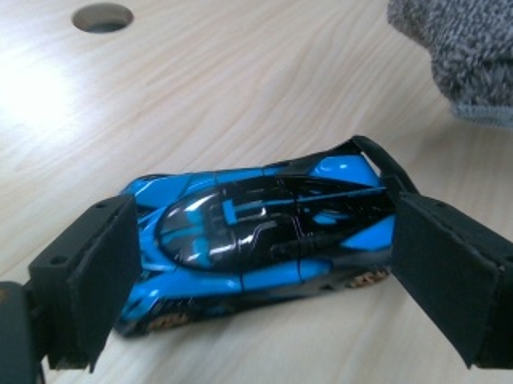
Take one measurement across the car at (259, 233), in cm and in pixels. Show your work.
Actual size ≈ 6.3 cm
Endpoints: (245, 168), (275, 303)
Size in the image = sqrt((275 - 245)^2 + (303 - 168)^2) = 138 px
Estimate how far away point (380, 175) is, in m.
0.171
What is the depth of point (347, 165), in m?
0.170
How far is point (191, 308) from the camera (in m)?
0.135
